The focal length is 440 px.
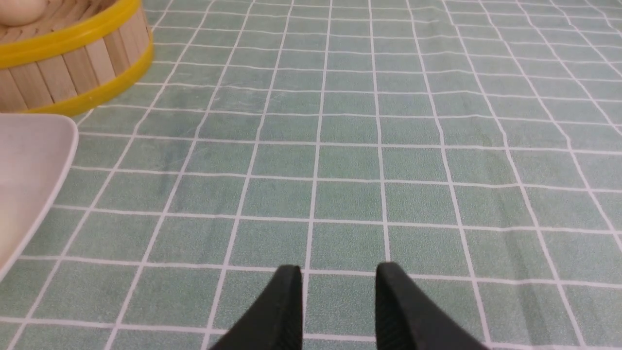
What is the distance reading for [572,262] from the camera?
23.1cm

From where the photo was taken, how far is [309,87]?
38.0 centimetres

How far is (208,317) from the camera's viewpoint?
8.46 inches

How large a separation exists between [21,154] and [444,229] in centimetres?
27.9

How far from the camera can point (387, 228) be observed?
25.5 centimetres

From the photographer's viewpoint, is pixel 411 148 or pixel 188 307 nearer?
pixel 188 307

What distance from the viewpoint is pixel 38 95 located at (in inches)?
12.62

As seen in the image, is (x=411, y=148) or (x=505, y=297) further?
(x=411, y=148)

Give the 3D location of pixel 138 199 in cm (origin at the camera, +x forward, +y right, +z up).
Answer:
(27.7, -11.4, -1.0)

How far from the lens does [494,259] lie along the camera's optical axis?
23.5cm

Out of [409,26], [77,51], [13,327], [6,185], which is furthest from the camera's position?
[409,26]

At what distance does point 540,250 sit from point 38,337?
0.256 m

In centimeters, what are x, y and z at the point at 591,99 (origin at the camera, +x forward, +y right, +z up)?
(34.4, 21.1, 6.5)

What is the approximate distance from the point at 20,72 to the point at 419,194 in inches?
11.24

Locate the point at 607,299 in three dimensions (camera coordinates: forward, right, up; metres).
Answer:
(0.214, 0.139, -0.056)

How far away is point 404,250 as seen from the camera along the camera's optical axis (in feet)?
0.797

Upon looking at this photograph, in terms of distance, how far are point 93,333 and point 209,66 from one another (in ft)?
0.871

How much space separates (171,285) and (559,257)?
204 mm

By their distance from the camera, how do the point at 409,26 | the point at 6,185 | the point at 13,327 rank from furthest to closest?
the point at 409,26, the point at 6,185, the point at 13,327

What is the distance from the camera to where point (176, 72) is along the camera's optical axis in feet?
1.298

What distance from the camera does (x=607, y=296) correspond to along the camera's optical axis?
0.705 ft

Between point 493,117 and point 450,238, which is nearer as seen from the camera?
point 450,238

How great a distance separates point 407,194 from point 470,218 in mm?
39
